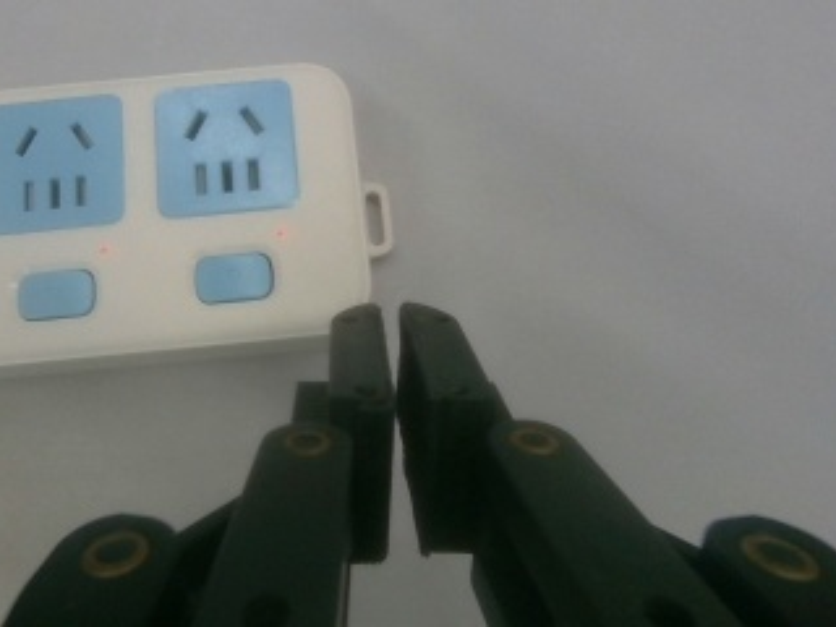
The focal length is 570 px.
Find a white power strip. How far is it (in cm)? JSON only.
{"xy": [37, 228], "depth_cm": 13.6}
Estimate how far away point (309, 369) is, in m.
0.159
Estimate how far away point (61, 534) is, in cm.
15.2
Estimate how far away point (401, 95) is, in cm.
17.4
